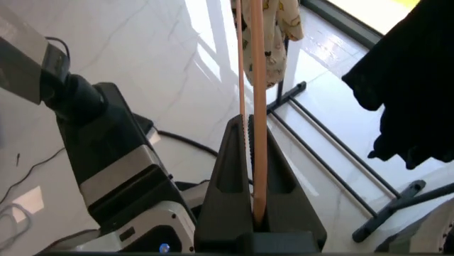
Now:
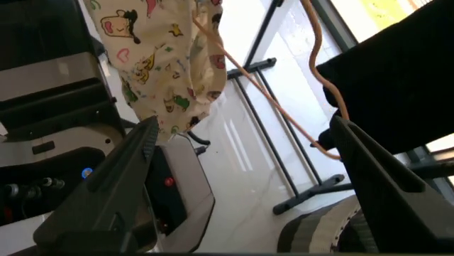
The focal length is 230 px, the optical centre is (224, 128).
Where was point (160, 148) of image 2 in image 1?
hidden
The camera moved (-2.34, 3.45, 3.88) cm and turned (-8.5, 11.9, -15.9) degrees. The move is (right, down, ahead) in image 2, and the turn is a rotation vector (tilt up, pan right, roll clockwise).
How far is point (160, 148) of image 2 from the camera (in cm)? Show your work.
Match in image 1: hidden, so can't triangulate
Depth ≈ 83.6 cm
